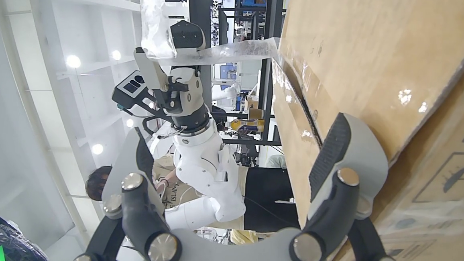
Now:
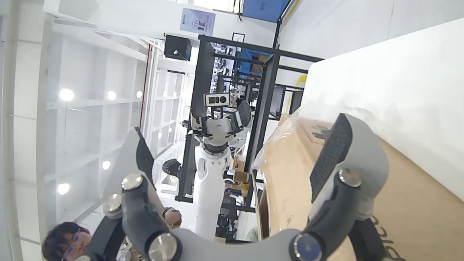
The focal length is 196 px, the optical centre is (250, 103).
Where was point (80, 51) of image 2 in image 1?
[72, 11]
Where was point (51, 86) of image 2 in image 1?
[55, 54]
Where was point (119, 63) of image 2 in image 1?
[115, 18]
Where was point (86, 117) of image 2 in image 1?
[100, 78]
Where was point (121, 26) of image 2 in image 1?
out of view
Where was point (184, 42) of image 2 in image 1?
out of view
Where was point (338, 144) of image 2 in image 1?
on the gripper
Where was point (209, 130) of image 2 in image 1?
moved
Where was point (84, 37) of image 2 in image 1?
out of view
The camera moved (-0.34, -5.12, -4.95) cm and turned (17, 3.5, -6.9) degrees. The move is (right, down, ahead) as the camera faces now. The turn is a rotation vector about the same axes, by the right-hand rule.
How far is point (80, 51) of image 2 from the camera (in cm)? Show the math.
Same point in image 1: (72, 11)
Lens distortion: too large to triangulate
Estimated depth ≈ 350.7 cm
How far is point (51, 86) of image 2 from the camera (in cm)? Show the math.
Same point in image 1: (55, 54)
Lens distortion: too large to triangulate
Estimated depth ≈ 305.4 cm
